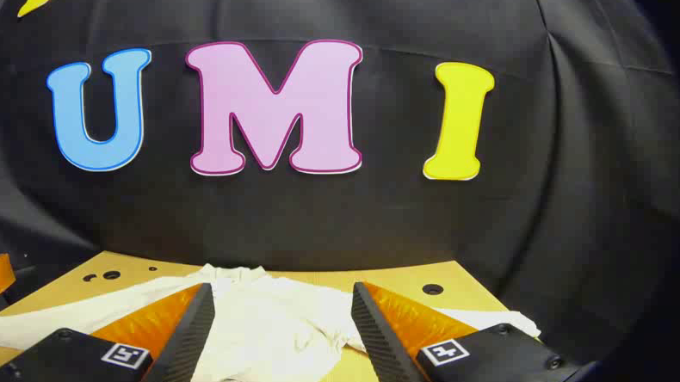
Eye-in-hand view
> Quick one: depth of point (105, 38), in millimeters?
362 mm, roughly.
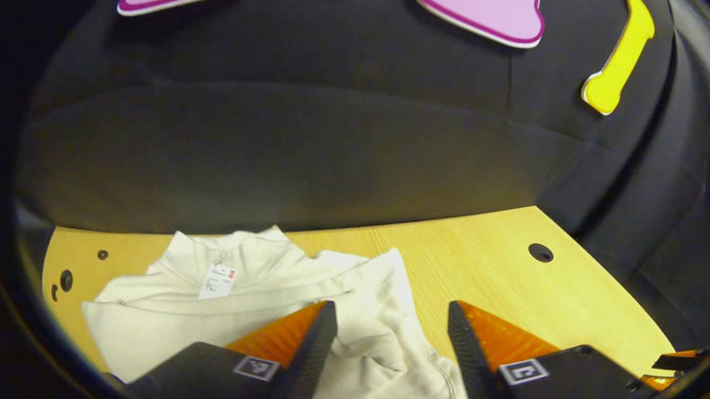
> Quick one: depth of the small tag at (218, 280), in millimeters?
275 mm, roughly.
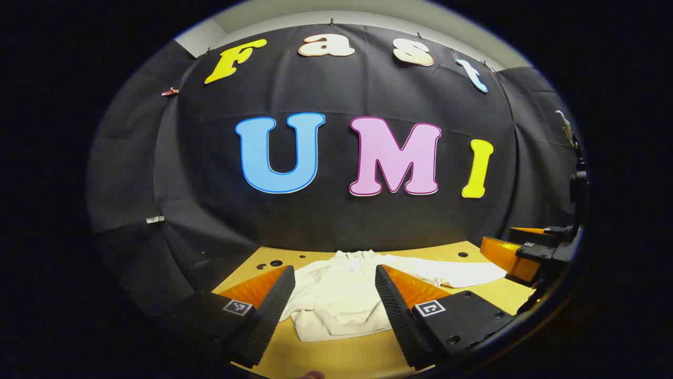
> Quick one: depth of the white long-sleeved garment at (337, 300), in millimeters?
404 mm, roughly.
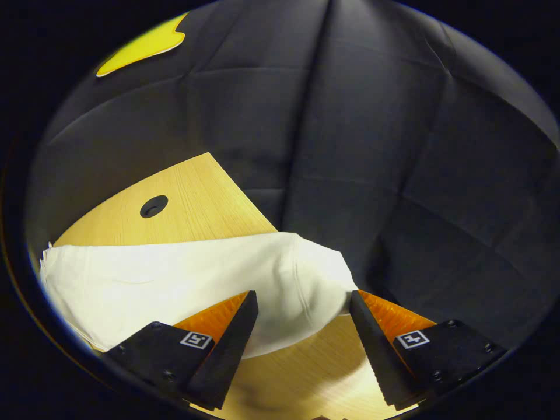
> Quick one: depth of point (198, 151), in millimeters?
369 mm, roughly.
